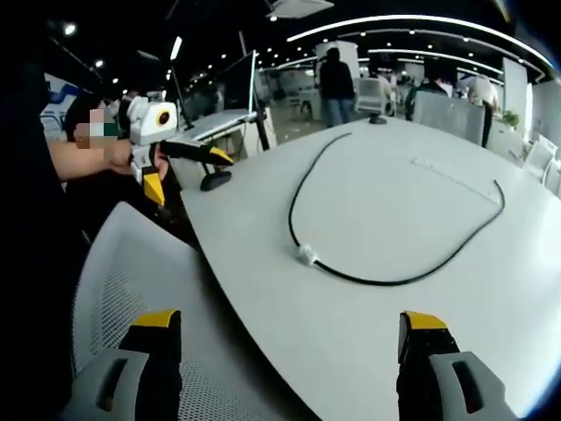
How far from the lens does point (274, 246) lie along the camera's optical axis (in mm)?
317

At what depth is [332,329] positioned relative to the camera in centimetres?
18.9

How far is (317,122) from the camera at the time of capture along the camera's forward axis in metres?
3.88

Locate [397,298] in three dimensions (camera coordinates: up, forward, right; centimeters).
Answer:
(-11.0, 19.8, 14.9)

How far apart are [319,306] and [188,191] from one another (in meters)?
0.51

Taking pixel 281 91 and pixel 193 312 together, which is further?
pixel 281 91

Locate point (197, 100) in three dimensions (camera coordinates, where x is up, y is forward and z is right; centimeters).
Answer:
(255.0, 370.5, -189.7)

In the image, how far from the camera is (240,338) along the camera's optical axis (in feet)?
0.69

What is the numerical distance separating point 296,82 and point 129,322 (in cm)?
538.3

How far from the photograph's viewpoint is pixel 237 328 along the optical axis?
0.731 feet

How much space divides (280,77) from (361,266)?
5293 mm

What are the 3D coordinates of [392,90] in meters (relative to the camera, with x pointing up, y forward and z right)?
(2.040, 2.429, 1.843)

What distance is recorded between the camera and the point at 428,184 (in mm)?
374

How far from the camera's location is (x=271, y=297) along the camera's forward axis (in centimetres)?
24.1

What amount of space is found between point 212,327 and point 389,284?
24.3 cm

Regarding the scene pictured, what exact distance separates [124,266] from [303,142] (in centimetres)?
68.3

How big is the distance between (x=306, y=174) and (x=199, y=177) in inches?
66.67

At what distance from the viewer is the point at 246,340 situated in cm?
20.7

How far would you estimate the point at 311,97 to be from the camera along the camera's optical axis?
386.0 cm

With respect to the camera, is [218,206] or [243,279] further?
[218,206]

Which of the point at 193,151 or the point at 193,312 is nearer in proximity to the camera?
the point at 193,312

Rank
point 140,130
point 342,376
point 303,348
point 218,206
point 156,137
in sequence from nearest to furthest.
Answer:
point 342,376 → point 303,348 → point 140,130 → point 156,137 → point 218,206

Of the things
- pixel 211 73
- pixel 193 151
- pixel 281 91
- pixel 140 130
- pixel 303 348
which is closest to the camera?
pixel 303 348
